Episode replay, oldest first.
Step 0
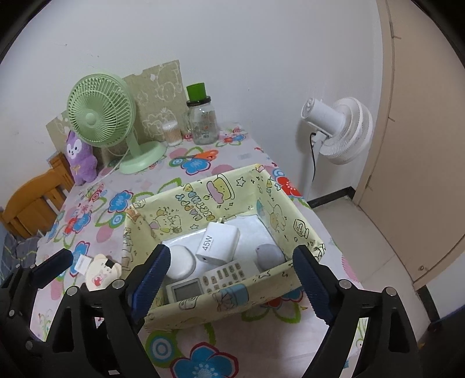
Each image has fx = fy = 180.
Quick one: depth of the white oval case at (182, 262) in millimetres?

about 232 millimeters

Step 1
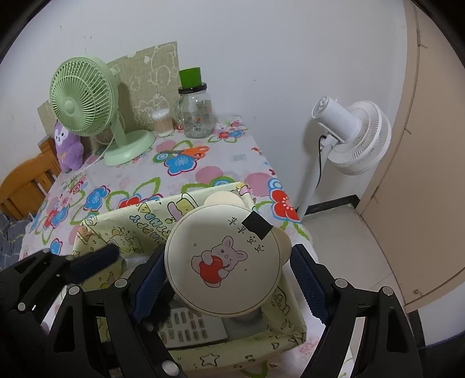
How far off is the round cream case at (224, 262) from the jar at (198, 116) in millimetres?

about 395 millimeters

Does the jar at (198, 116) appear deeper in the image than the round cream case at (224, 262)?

yes

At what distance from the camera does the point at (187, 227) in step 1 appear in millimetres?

about 108 millimeters

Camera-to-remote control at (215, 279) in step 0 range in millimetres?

about 204 millimeters

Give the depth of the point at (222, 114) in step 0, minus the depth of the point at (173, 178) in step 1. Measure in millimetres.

267 millimeters

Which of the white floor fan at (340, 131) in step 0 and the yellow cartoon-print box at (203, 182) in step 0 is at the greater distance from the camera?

the white floor fan

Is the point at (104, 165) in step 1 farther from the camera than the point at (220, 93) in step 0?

no

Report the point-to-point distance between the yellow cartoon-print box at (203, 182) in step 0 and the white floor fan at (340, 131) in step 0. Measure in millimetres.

about 576 millimeters

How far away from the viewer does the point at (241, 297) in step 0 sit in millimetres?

about 128 millimeters

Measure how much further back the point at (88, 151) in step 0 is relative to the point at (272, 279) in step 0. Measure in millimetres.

about 332 millimeters

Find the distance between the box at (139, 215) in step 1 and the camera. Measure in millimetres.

about 167 millimeters

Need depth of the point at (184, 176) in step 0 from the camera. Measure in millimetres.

about 419 millimeters

